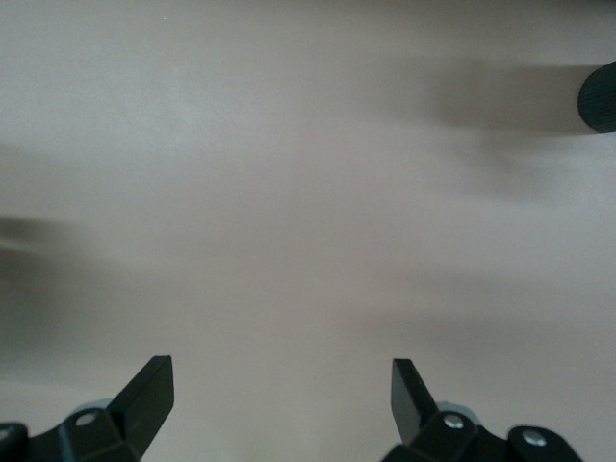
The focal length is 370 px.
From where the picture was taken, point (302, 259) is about 23 in away.
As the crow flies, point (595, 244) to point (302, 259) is 18 in.
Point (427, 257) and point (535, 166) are 8 in apart.
